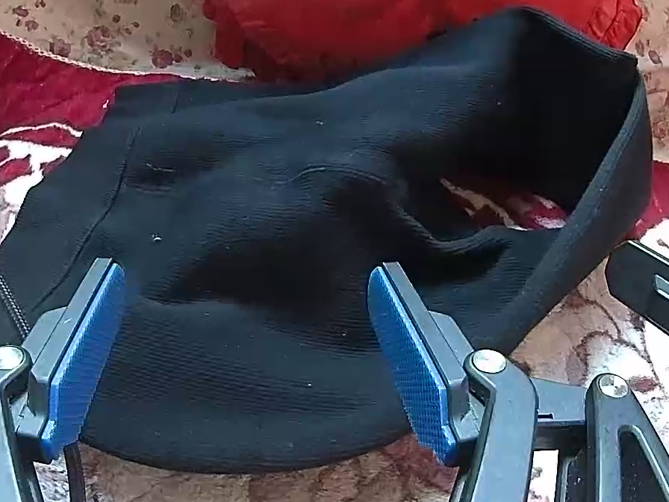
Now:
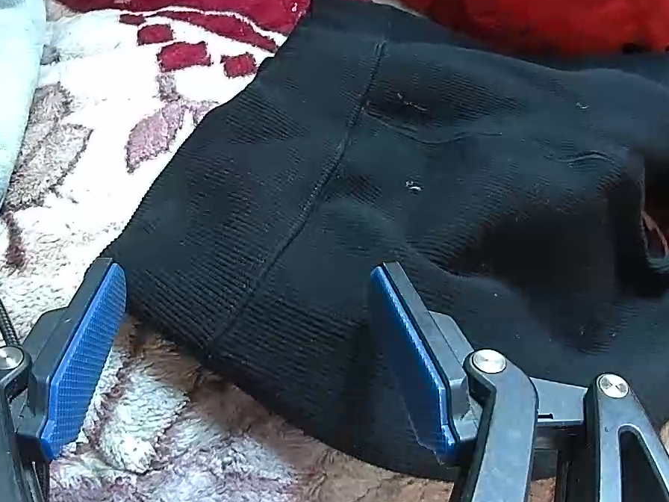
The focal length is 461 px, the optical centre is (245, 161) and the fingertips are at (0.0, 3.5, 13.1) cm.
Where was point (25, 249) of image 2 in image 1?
out of view
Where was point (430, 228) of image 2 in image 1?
[157, 270]
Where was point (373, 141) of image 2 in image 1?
[129, 208]
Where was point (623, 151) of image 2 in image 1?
[353, 155]
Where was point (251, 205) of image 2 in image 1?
[34, 281]
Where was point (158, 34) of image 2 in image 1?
out of view
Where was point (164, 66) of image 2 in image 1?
out of view
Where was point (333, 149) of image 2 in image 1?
[90, 224]
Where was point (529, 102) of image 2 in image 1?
[269, 135]
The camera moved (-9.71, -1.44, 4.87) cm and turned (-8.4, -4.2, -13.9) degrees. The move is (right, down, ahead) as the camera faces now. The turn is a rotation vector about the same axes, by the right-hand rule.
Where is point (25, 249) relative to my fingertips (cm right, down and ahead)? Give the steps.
In image 1: out of view, so can't triangulate
Depth by eye ≈ 16.4 cm
Right of the camera ≈ -8.6 cm
Down from the camera ≈ 3.4 cm
From the fingertips = (right, down, depth) − fingertips = (-8.6, 3.4, 16.4) − (0.0, 3.5, 13.1) = (-8.6, -0.1, 3.3) cm
Is that point where the fingertips would close? no
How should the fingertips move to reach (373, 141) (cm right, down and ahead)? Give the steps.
In image 1: (129, 208)
Lens distortion: small
With the camera's turn undone = (129, 208) rotated by (8.4, 4.2, 13.9) degrees = (164, 116)
Shift in x = 164 − 373 = -209 px
Pixels from centre = 164 − 245 = -81 px
Depth = (focal length × move right − pixels from centre × move ahead) ÷ shift = (461 × (-9.71) − (-81) × 4.87) ÷ (-209) = (-4476.31 − (-394.47)) ÷ (-209) = -4081.84 ÷ (-209) = 19.5 cm
Right of the camera ≈ 5.6 cm
Down from the camera ≈ -0.9 cm
From the fingertips = (right, down, depth) − fingertips = (5.6, -0.9, 19.5) − (0.0, 3.5, 13.1) = (5.6, -4.4, 6.4) cm
Is that point where the fingertips would close? no
